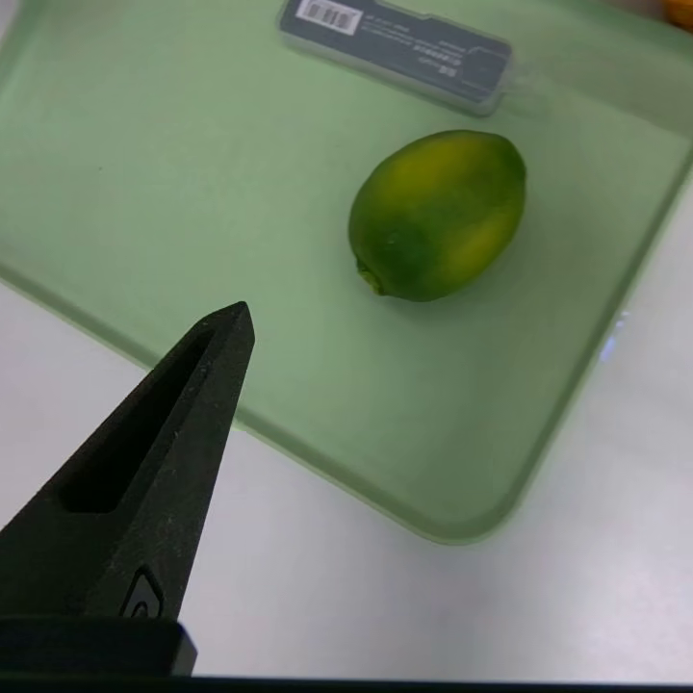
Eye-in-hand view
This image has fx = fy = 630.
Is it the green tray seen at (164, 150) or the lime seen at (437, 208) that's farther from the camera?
green tray
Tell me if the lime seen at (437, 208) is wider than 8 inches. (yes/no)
No
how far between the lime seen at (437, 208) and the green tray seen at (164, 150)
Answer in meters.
0.185
